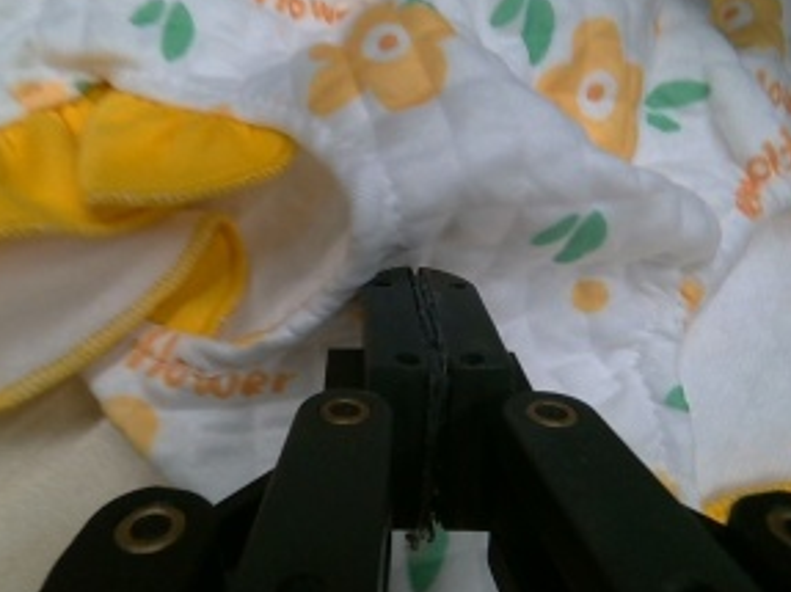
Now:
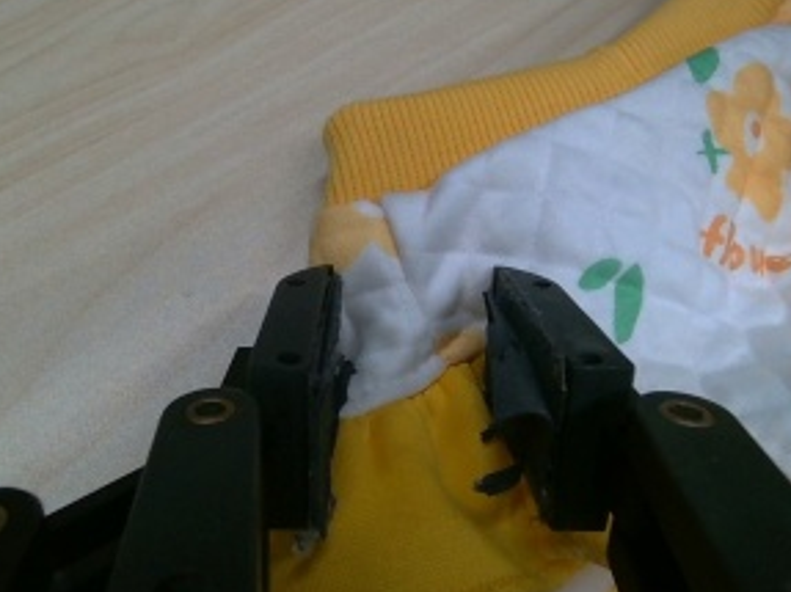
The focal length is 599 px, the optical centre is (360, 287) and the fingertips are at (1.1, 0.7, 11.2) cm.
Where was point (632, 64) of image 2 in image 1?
out of view
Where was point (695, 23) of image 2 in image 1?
out of view
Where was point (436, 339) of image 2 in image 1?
[12, 88]
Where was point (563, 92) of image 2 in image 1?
out of view
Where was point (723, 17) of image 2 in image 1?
out of view
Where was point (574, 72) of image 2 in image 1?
out of view
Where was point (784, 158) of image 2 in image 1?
out of view
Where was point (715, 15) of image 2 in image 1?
out of view
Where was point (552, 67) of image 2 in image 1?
out of view
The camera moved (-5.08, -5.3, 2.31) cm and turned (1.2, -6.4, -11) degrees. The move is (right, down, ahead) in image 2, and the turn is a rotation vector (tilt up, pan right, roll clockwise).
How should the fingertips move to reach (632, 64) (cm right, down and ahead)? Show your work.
Match in image 1: out of view, so can't triangulate
Estimated depth ≈ 10.9 cm
Right of the camera = (x − centre x) × depth / focal length = (632 − 360) × 10.9 / 599 = 4.9 cm
Down from the camera = (y − centre y) × depth / focal length = (64 − 287) × 10.9 / 599 = -4.1 cm
Offset = (right, down, depth) − fingertips = (4.9, -4.1, 10.9) − (1.1, 0.7, 11.2) = (3.8, -4.8, -0.3) cm
Between the fingers? no
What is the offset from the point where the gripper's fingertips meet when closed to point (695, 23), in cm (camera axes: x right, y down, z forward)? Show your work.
Match in image 1: out of view, so can't triangulate
Estimated depth ≈ 11.6 cm
Right of the camera = (x − centre x) × depth / focal length = (695 − 360) × 11.6 / 599 = 6.5 cm
Down from the camera = (y − centre y) × depth / focal length = (23 − 287) × 11.6 / 599 = -5.1 cm
Offset = (right, down, depth) − fingertips = (6.5, -5.1, 11.6) − (1.1, 0.7, 11.2) = (5.4, -5.8, 0.4) cm
Between the fingers? no
